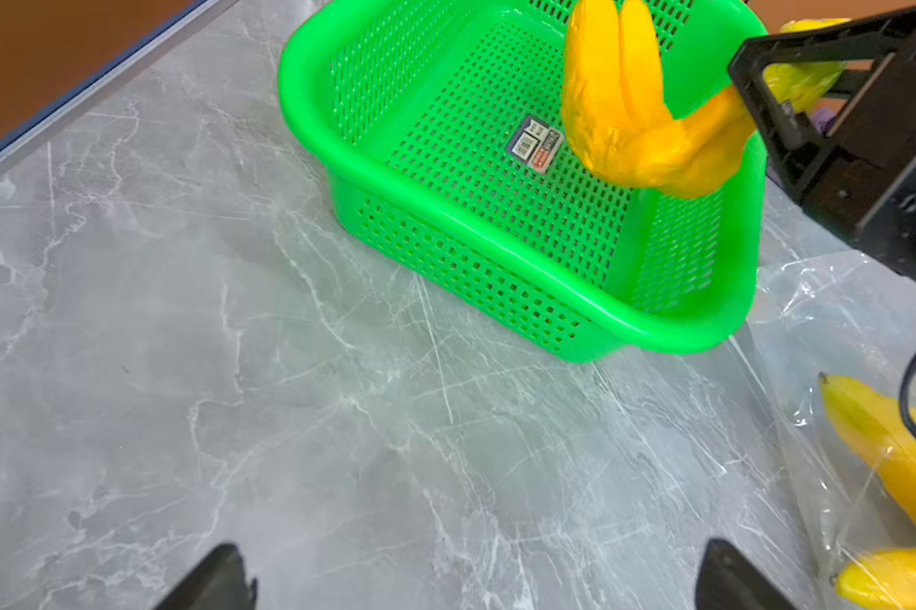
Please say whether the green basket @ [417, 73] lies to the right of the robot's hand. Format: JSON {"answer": false}
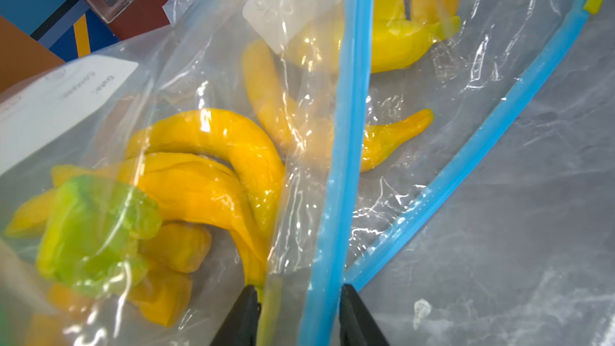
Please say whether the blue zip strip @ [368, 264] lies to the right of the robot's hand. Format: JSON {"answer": true}
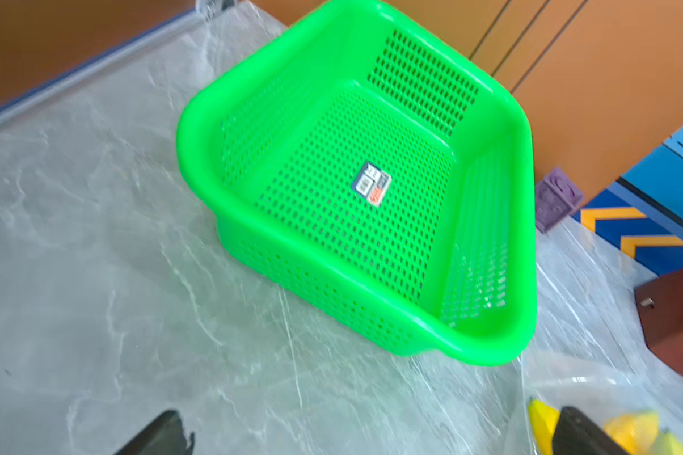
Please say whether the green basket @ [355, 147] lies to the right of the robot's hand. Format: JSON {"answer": false}
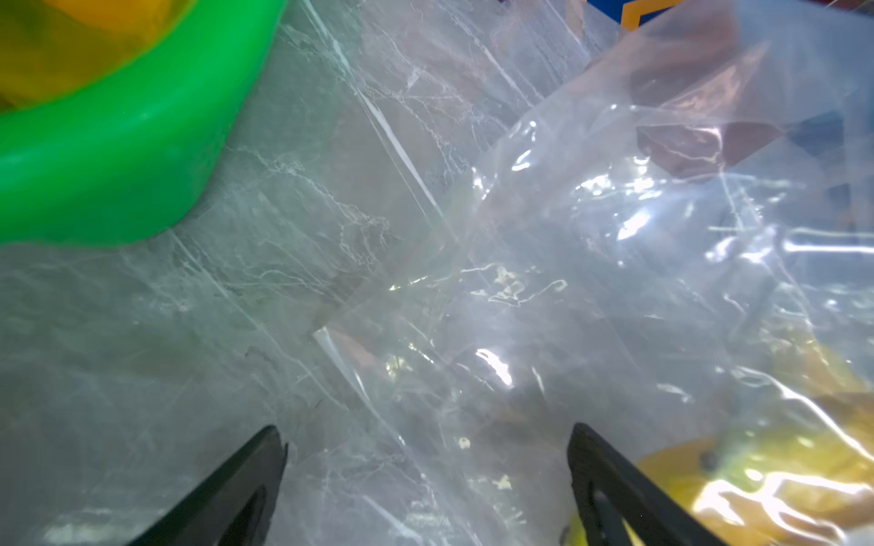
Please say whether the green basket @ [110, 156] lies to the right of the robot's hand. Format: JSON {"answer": false}
